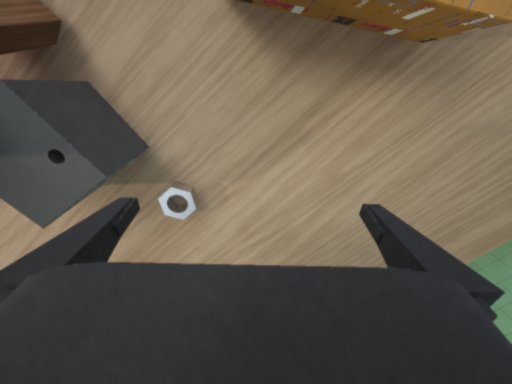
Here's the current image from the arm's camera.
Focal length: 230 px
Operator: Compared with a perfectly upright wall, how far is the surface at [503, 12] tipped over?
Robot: 89°
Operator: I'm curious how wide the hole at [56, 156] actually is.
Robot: 0.009 m
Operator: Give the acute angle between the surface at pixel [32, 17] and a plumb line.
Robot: 22°
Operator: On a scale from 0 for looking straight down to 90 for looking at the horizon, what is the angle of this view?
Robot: 25°
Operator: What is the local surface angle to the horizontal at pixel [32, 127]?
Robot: 0°
